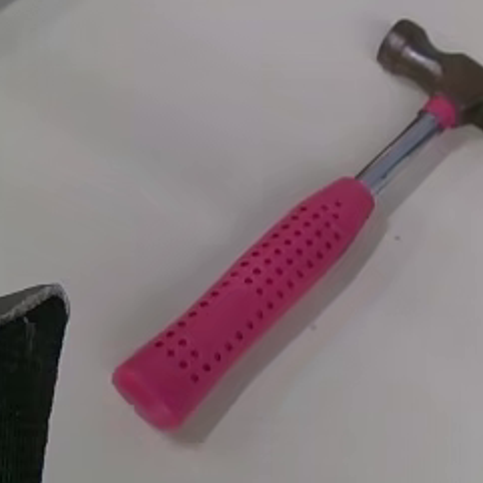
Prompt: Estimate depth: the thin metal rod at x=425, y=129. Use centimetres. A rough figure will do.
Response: About 28 centimetres.

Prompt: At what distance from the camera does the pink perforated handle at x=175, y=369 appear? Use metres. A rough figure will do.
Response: About 0.21 metres.

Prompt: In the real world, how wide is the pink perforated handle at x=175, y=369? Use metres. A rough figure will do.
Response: About 0.02 metres.

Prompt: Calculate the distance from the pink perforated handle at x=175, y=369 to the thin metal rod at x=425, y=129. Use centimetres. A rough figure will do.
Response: About 13 centimetres.

